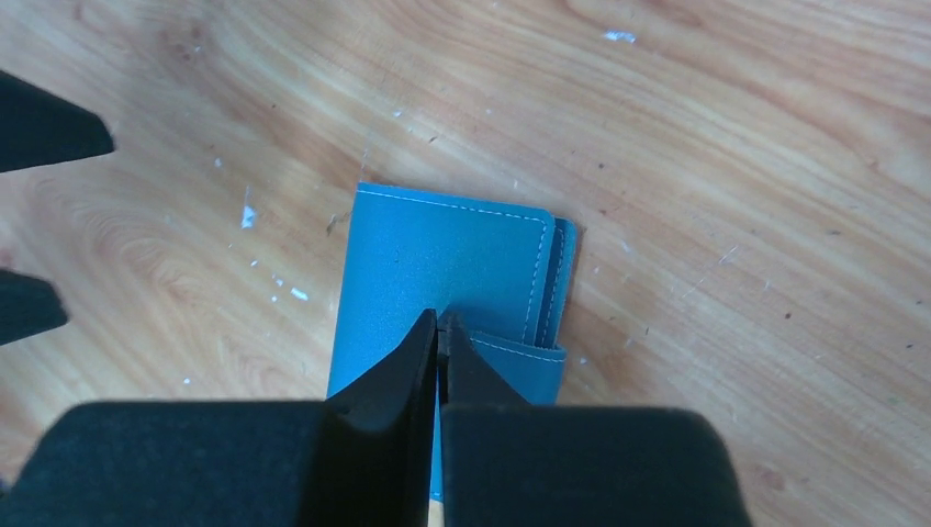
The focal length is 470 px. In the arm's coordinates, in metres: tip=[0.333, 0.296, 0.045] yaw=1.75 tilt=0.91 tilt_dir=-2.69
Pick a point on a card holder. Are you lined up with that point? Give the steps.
Card holder: pixel (457, 253)
Where the gripper would land if lowered vertically: (467, 314)
Gap right in the picture: about 0.002 m
Gap up in the picture: about 0.023 m
Picture right, in the arm's axes = (cos(yaw), sin(yaw)) = (cos(1.75), sin(1.75)) = (-0.178, 0.984)
Picture up, in the arm's axes = (-sin(yaw), cos(yaw)) = (-0.984, -0.178)
Move = gap right * picture right + gap up * picture up = 0.002 * (-0.178, 0.984) + 0.023 * (-0.984, -0.178) = (-0.023, -0.002) m
New position = tip + move = (0.333, 0.296) + (-0.023, -0.002) = (0.310, 0.294) m
Length of the move = sqrt((-0.023)^2 + (-0.002)^2) = 0.023 m
Lined up (within 0.02 m)? 0.023 >= 0.02, so no
